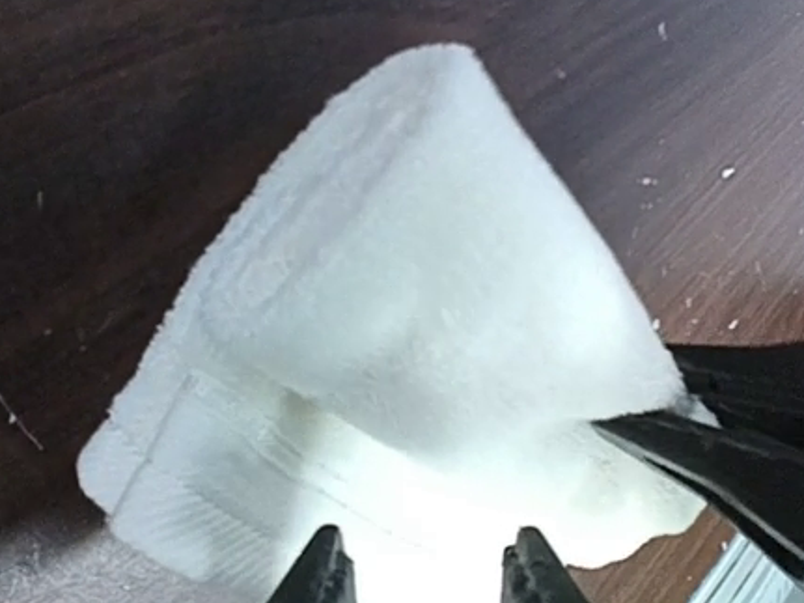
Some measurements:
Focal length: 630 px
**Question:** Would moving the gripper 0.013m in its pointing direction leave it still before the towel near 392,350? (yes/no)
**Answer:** Yes.

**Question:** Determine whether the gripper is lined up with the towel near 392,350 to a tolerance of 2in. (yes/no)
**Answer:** Yes.

